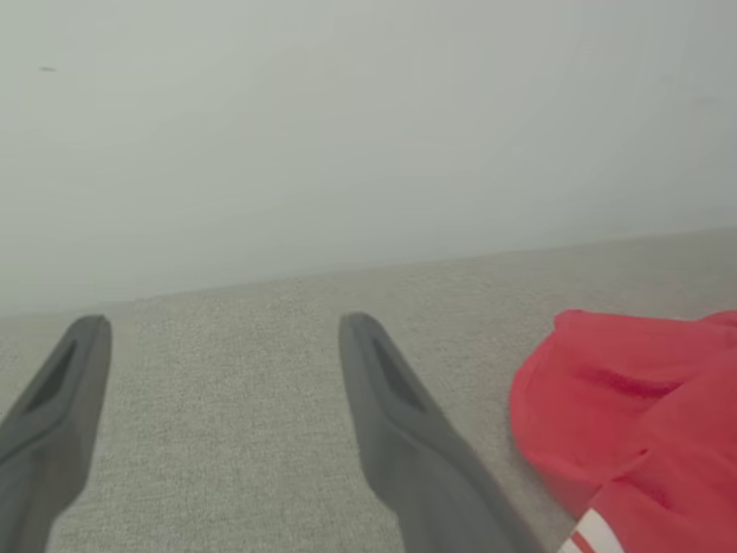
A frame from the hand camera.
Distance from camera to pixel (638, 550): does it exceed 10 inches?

No

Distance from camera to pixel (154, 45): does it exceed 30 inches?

No

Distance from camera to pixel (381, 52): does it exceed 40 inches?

No

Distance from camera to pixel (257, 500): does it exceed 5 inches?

Yes

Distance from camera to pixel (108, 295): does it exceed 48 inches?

No

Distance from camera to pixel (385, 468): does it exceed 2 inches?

Yes

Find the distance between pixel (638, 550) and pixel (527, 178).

The straight-line distance between pixel (638, 550) and pixel (527, 178) is 19 inches.

